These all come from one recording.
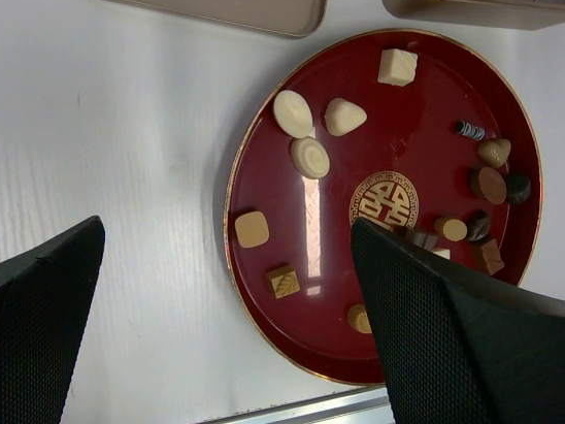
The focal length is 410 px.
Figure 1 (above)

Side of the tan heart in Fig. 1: right.
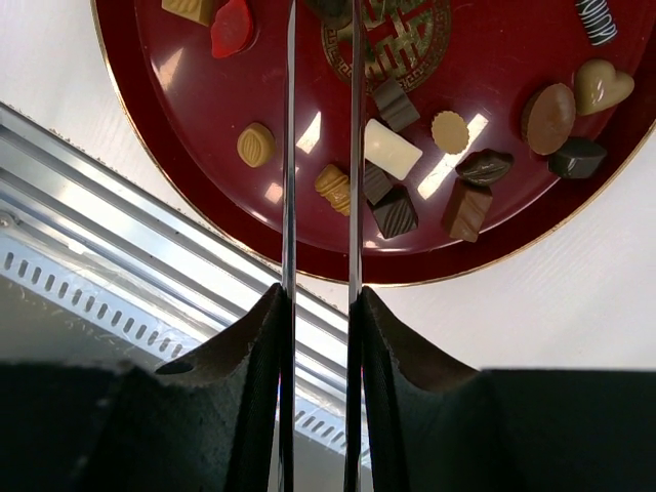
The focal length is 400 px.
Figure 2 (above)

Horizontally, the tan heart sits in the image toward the right.
